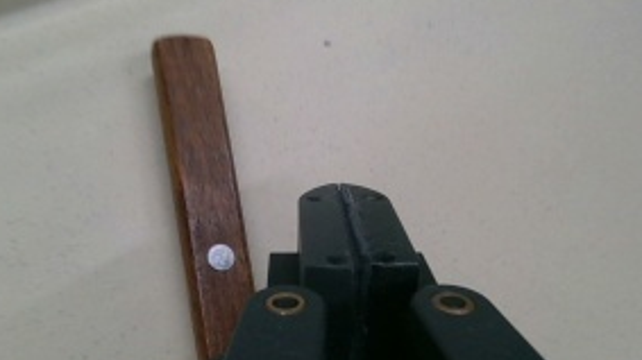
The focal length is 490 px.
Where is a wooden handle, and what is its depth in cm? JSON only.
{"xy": [182, 55], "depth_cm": 12.9}
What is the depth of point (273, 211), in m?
0.129
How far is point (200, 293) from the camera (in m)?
0.108
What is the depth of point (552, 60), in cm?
18.8
